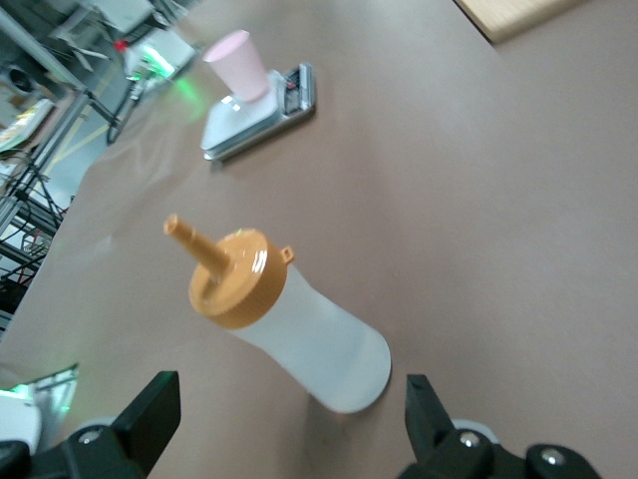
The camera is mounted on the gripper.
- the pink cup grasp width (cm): 6.7
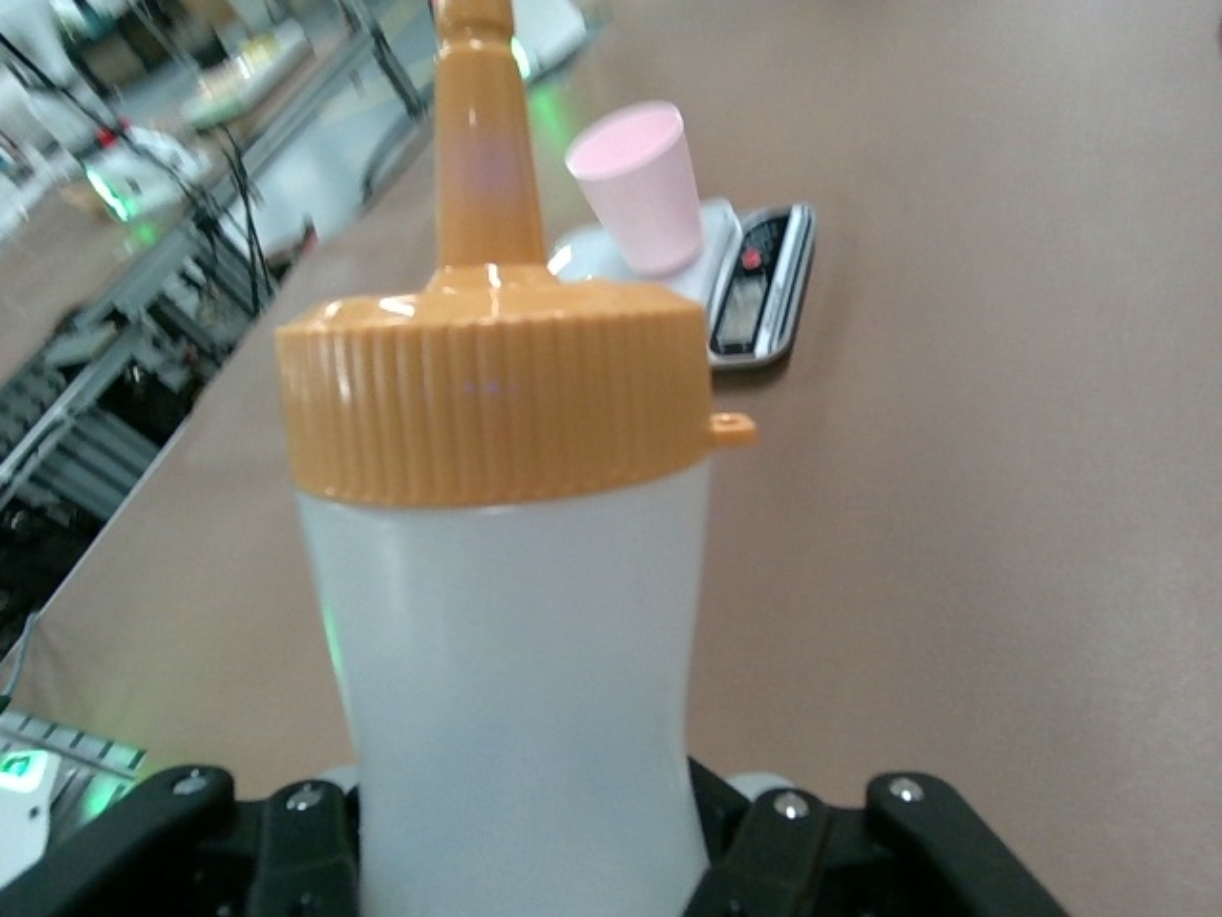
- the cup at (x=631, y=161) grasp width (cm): 6.5
